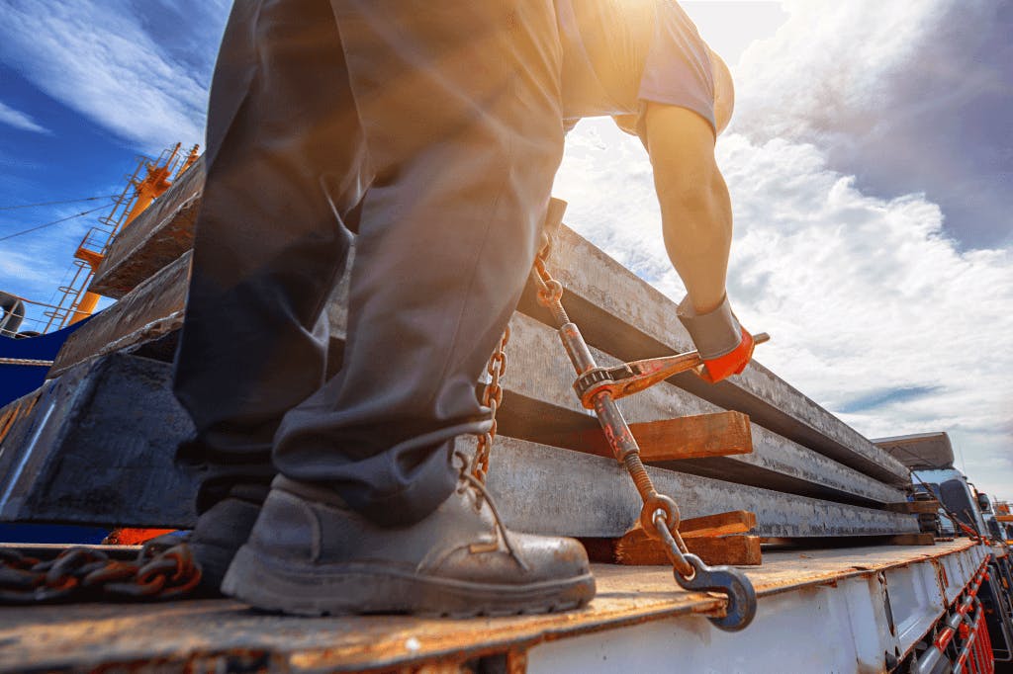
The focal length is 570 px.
The camera is separated from the boot sole at pixel (389, 590) by 44.2 cm.
The camera is separated from the work boot at pixel (402, 559) by 45.3 cm.
At its longest, the work boot at pixel (402, 559) measures roughly 28.4 cm.
The boot sole at pixel (389, 590) and the work boot at pixel (402, 559) are 2.3 cm apart.
